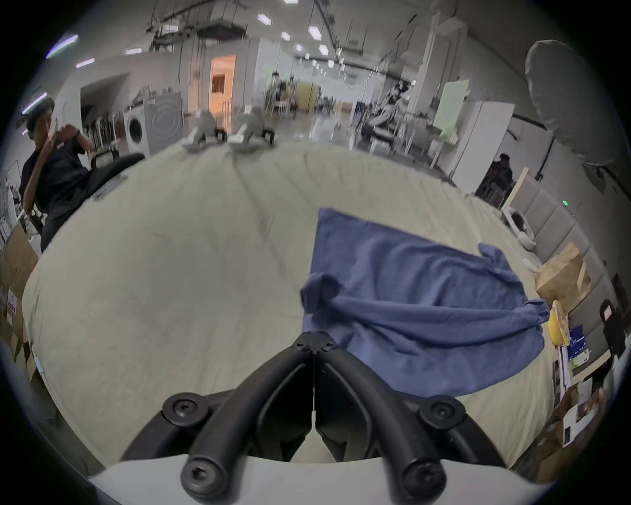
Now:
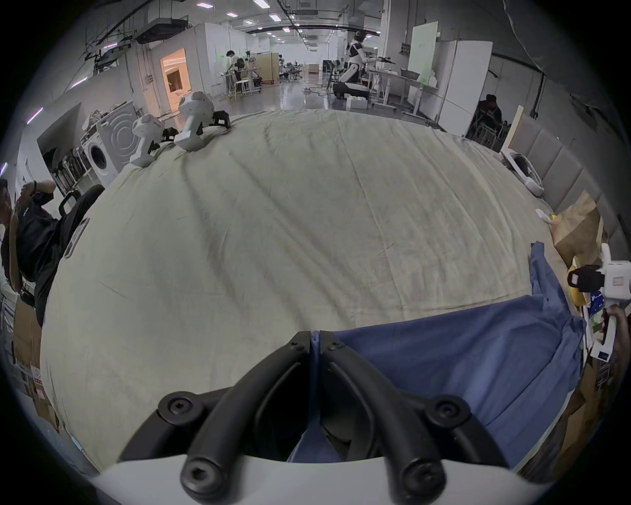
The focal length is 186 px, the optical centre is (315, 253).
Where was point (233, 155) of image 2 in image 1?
[278, 166]
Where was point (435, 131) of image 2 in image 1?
[443, 184]
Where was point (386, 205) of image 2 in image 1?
[391, 228]
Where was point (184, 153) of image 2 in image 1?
[233, 153]
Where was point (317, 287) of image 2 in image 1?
[337, 264]
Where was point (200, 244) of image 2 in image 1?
[251, 220]
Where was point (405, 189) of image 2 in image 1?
[407, 221]
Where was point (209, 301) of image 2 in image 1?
[254, 257]
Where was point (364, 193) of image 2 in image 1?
[376, 217]
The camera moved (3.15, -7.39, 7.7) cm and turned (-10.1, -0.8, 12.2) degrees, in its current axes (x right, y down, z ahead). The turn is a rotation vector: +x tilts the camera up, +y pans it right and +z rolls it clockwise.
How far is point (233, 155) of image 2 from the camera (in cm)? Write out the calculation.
In image 1: (278, 166)
Lens distortion: too large to triangulate
Depth by eye ≈ 36.7 cm
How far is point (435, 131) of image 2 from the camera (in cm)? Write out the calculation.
In image 1: (443, 184)
Lens distortion: too large to triangulate
Depth by eye ≈ 58.7 cm
